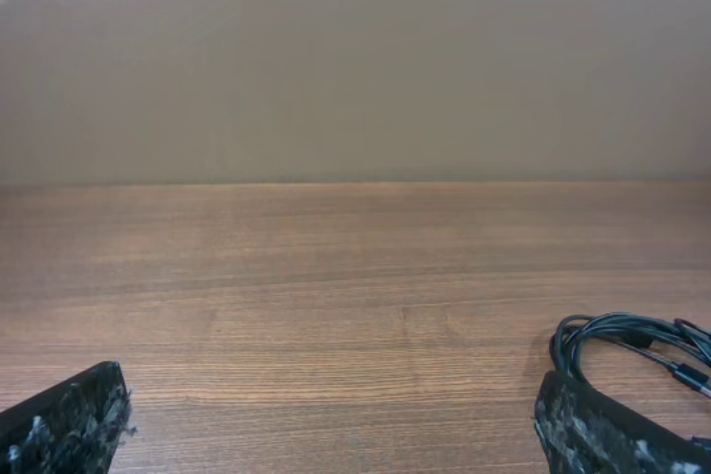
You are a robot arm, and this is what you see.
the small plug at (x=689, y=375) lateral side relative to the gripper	right
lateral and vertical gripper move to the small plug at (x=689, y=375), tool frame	25.6 cm right, then 15.4 cm down
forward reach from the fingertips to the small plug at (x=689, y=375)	16.3 cm
